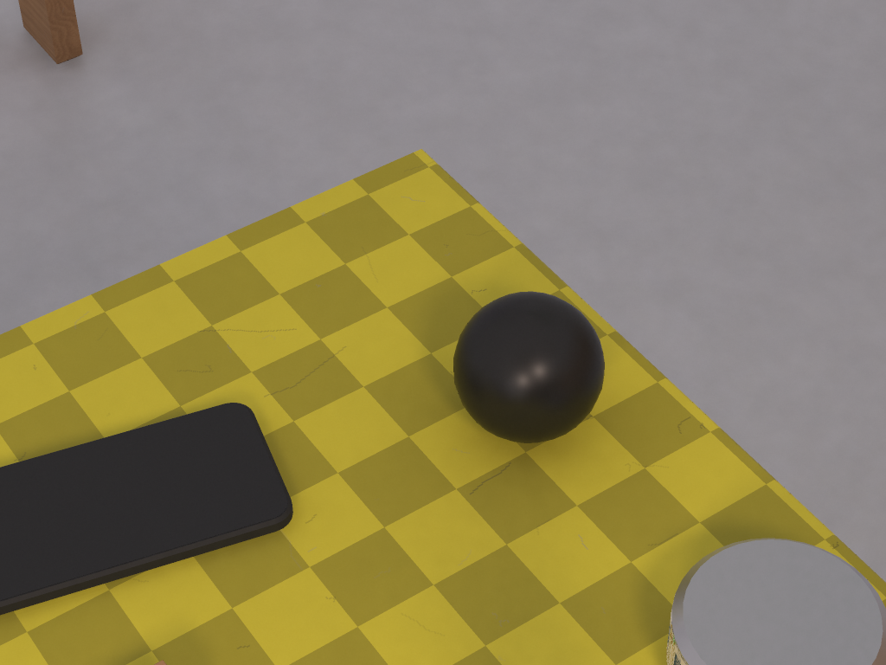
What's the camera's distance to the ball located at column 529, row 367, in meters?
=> 0.80 metres
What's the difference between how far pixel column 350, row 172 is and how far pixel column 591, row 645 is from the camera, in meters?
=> 1.41 metres
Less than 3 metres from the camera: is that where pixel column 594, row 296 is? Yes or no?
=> yes
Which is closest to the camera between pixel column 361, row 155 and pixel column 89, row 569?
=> pixel column 89, row 569
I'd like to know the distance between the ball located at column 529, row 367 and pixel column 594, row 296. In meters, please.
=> 1.24 metres
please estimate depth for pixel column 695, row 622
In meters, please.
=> 0.73 metres
